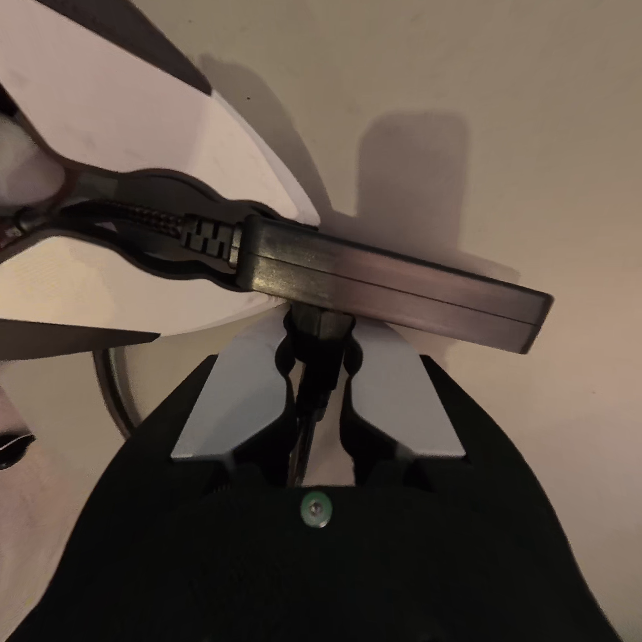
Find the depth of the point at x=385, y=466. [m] 0.060 meters
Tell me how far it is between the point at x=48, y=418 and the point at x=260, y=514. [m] 0.272 meters
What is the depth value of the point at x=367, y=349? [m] 0.097 meters
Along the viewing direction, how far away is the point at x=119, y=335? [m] 0.090 meters
